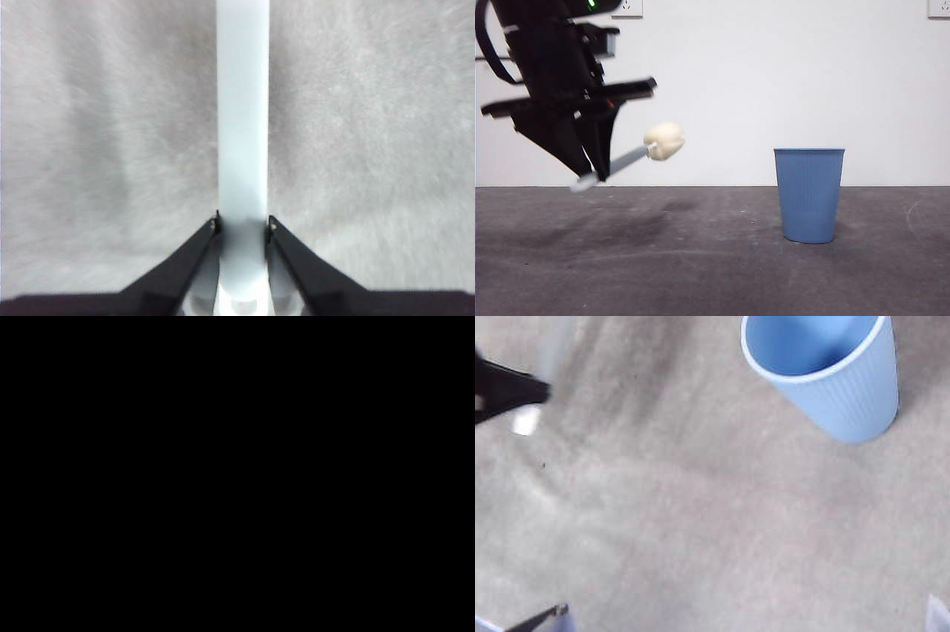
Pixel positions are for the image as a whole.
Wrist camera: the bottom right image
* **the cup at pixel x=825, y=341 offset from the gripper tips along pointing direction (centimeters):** 25.8
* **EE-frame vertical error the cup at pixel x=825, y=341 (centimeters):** 5.7 up
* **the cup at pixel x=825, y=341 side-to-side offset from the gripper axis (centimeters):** 4.8 to the right
